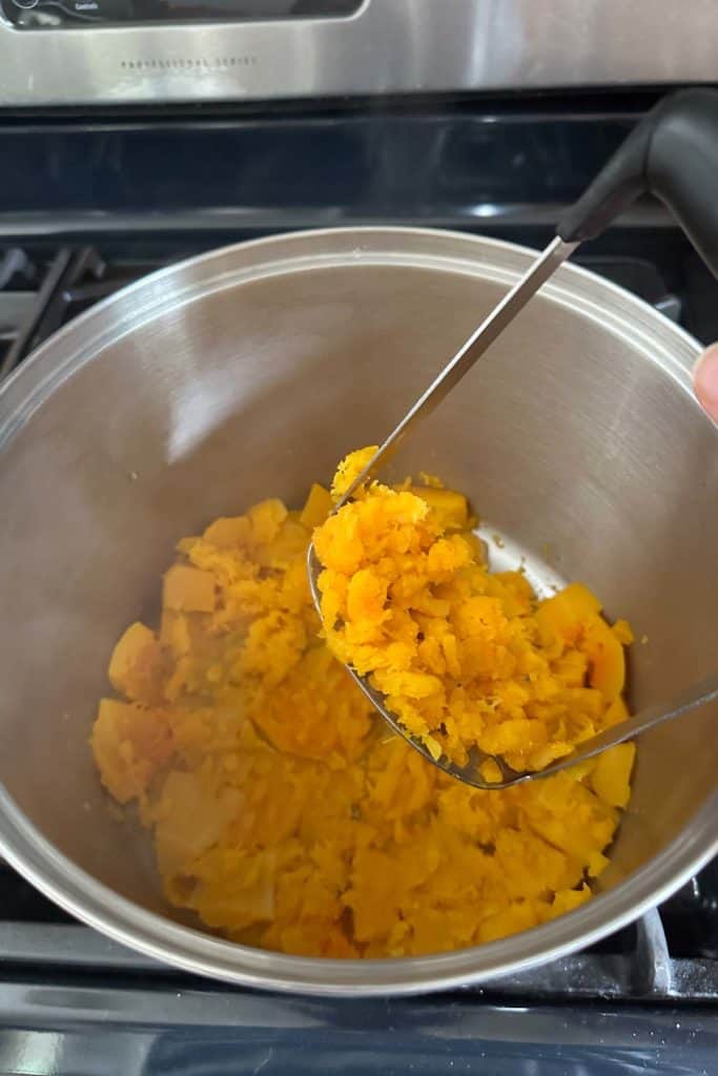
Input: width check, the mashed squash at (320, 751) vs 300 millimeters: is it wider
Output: nope
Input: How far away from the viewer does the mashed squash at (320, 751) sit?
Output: approximately 521 millimeters
